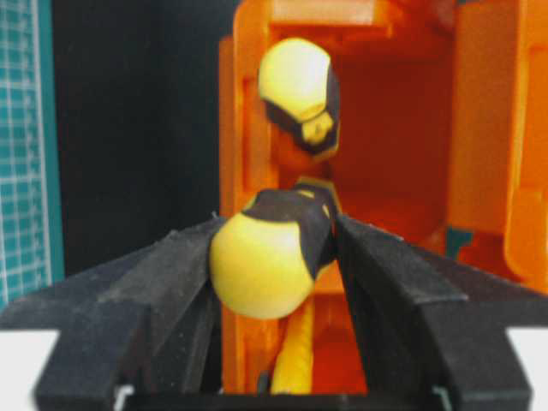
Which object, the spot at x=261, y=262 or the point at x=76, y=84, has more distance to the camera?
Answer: point at x=76, y=84
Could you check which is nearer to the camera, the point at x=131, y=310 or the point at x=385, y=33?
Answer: point at x=131, y=310
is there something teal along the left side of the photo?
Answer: yes, there is
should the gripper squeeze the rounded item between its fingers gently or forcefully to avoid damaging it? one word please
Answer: gently
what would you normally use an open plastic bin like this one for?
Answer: it's normally used for storing and sorting loose items.
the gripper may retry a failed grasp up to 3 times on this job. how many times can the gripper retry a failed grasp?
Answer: it can retry up to 3 times.
